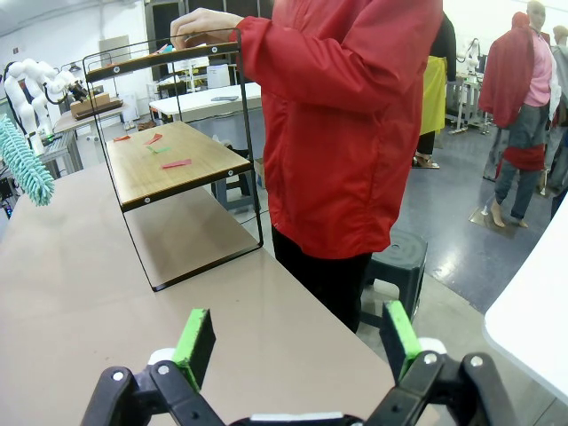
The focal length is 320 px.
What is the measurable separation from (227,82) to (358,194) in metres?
5.23

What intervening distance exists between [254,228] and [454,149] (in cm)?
273.6

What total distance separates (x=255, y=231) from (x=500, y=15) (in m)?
4.63

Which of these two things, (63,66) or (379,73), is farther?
(63,66)

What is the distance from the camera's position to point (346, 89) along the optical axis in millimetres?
401

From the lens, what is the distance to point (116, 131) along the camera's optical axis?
4.31 m

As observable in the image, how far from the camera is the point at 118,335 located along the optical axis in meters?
0.40

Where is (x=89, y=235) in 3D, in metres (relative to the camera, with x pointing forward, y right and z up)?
(0.634, -0.443, -0.033)

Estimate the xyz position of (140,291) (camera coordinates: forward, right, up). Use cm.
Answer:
(48.3, -23.7, -11.6)

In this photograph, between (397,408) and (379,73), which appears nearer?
(397,408)

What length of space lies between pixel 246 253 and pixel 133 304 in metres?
0.21

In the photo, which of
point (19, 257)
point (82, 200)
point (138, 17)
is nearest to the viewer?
point (19, 257)

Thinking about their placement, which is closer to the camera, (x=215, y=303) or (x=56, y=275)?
(x=215, y=303)

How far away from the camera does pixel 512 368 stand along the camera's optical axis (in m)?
1.05

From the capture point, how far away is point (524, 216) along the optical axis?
2.09 metres

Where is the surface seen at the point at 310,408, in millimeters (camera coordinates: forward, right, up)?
(312, 29, -208)

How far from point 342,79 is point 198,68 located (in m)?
5.47

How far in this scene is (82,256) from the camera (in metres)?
0.57

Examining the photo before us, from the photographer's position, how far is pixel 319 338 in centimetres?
39.7

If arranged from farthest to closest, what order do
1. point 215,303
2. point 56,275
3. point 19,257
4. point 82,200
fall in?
point 82,200 → point 19,257 → point 56,275 → point 215,303

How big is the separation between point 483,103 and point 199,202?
197.1 cm

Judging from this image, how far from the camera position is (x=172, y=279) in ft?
1.64

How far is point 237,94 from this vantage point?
200.8cm
